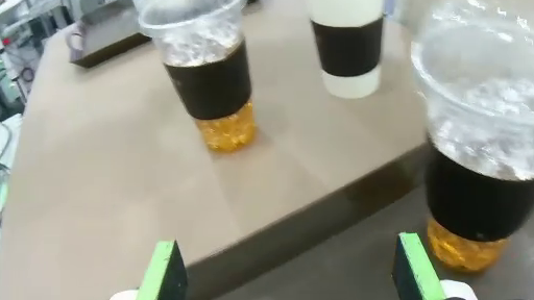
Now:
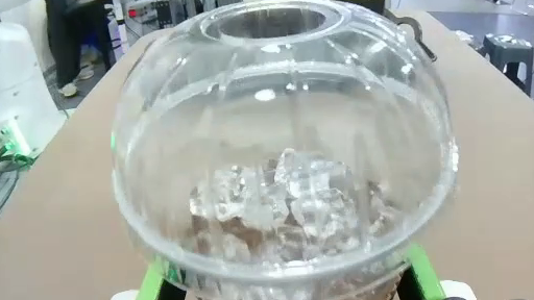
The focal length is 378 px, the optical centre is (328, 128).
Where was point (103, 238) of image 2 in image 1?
[96, 138]
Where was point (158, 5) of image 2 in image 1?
[31, 23]
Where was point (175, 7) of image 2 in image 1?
[46, 21]
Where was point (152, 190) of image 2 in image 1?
[162, 16]
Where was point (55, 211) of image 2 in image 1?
[54, 145]
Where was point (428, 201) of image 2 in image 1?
[237, 0]
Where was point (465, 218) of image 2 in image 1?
[296, 57]
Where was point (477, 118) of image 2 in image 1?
[299, 11]
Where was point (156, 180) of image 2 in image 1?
[163, 14]
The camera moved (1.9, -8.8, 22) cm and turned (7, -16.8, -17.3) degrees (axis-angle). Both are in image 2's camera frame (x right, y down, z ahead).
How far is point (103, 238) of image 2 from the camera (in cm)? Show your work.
In image 1: (96, 138)
Lens distortion: too large to triangulate
Estimated depth: about 25.2 cm
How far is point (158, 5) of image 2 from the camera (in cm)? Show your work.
In image 1: (31, 23)
Lens distortion: too large to triangulate
Estimated depth: about 206.9 cm
